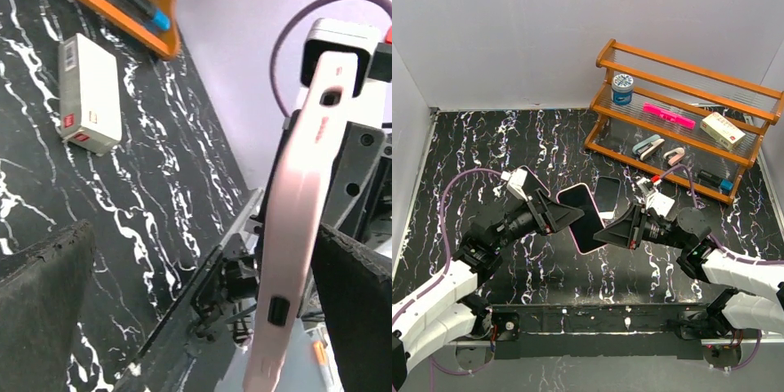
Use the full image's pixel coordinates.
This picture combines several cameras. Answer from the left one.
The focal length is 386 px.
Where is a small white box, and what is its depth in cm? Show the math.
Location: (91, 95)
Edge pixels: (89, 39), (90, 151)
Apparent size = √((90 − 89)² + (151 − 39)²) = 112 px
True size ≈ 12.2 cm
Distance = focal length × true size ÷ apparent size = 386 × 12.2 ÷ 112 = 42.0 cm
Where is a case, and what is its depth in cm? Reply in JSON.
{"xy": [294, 222], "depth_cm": 9.8}
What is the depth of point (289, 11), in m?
0.67
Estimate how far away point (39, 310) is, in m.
0.10
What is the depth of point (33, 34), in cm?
38.9
